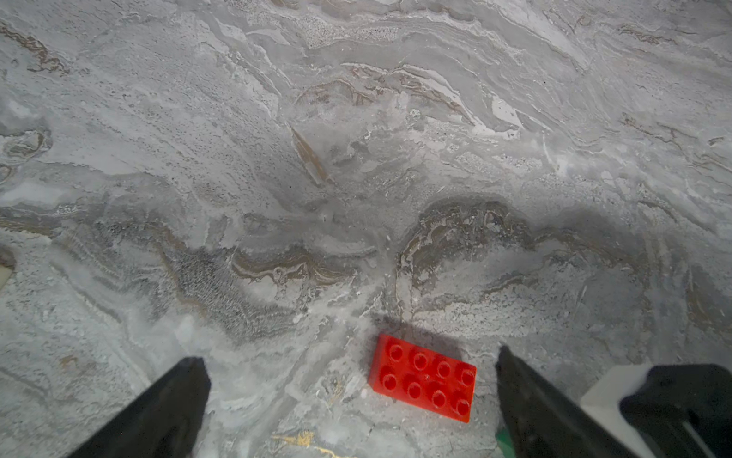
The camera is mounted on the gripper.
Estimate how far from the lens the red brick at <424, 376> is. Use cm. 20.8 cm
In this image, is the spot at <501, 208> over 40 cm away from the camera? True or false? false
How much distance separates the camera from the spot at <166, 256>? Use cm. 20.6 cm
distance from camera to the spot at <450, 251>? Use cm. 24.8 cm
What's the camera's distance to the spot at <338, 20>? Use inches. 10.7 in
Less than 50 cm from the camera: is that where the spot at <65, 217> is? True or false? true
